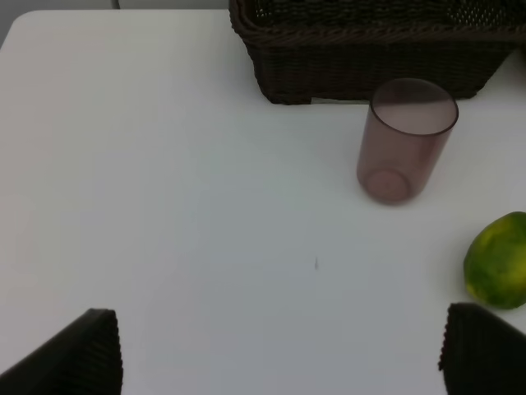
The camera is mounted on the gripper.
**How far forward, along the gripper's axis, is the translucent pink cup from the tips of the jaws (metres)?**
0.257 metres

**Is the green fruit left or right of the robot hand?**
Right

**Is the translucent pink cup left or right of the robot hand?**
Right

